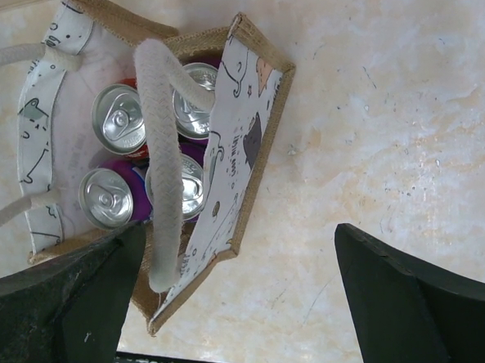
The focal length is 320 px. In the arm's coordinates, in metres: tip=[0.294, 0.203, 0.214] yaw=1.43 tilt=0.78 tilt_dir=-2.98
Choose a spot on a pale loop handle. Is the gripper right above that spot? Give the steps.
Pale loop handle: pixel (4, 56)
Going straight down, the gripper lands at: (295, 181)
Offset right in the image ≈ -0.165 m
Offset up in the image ≈ 0.092 m
Image right, in the arm's axes = (cos(yaw), sin(yaw)) = (cos(1.43), sin(1.43)) = (0.140, 0.990)
Image up, in the arm's axes = (-sin(yaw), cos(yaw)) = (-0.990, 0.140)
Move = offset right × image right + offset up × image up = -0.165 × (0.140, 0.990) + 0.092 × (-0.990, 0.140) = (-0.114, -0.150) m
Goal = tip + move = (0.294, 0.203) + (-0.114, -0.150) = (0.180, 0.053) m
Length of the move = √((-0.114)² + (-0.150)²) = 0.188 m
Lined up (within 0.02 m)? 0.188 ≥ 0.02, so no
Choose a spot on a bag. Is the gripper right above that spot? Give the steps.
Bag: pixel (254, 73)
Going straight down, the gripper lands at: (295, 181)
Offset right in the image ≈ -0.019 m
Offset up in the image ≈ 0.089 m
Image right, in the arm's axes = (cos(yaw), sin(yaw)) = (cos(1.43), sin(1.43)) = (0.140, 0.990)
Image up, in the arm's axes = (-sin(yaw), cos(yaw)) = (-0.990, 0.140)
Move = offset right × image right + offset up × image up = -0.019 × (0.140, 0.990) + 0.089 × (-0.990, 0.140) = (-0.091, -0.006) m
Goal = tip + move = (0.294, 0.203) + (-0.091, -0.006) = (0.203, 0.197) m
Length of the move = √((-0.091)² + (-0.006)²) = 0.091 m
Lined up (within 0.02 m)? 0.091 ≥ 0.02, so no
